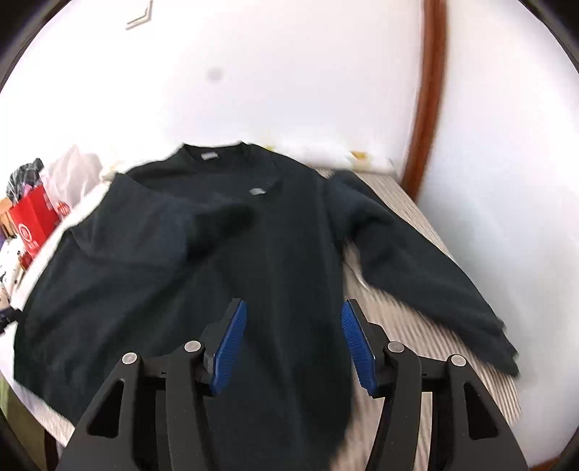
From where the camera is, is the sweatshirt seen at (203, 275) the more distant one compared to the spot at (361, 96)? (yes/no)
No
